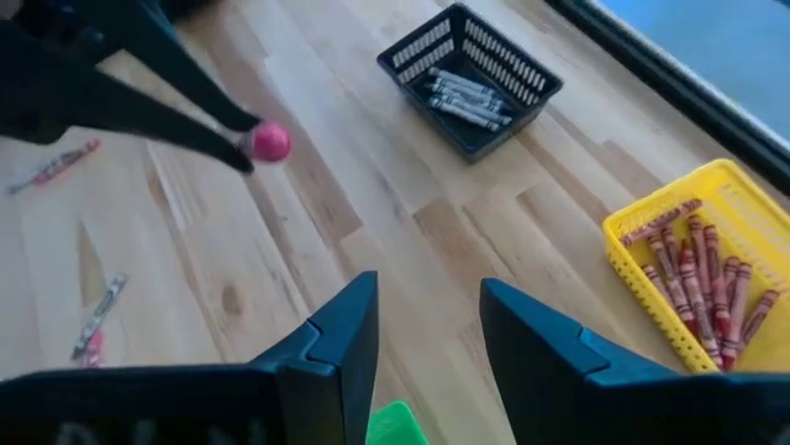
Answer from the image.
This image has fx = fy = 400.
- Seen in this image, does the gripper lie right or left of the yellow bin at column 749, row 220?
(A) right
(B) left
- B
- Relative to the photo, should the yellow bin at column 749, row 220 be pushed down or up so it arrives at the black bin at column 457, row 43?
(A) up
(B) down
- A
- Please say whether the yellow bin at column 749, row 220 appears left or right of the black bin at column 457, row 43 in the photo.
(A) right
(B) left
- A
